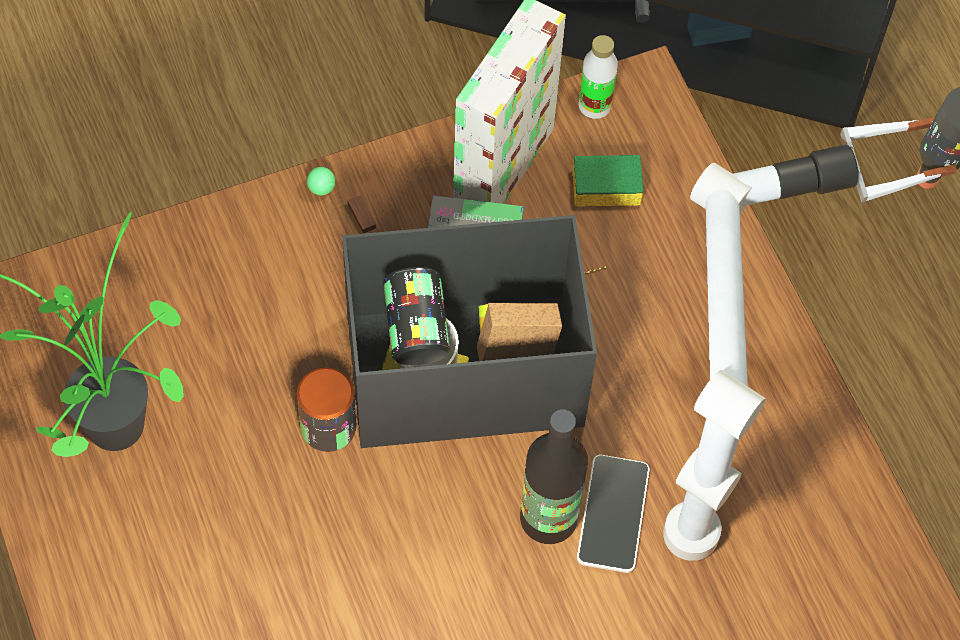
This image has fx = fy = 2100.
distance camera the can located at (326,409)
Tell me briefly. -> It's about 2.68 m away.
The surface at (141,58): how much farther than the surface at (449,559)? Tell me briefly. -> 1.34 m farther.
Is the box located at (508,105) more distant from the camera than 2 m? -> Yes
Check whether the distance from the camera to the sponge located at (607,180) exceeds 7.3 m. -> No
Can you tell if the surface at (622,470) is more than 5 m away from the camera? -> No
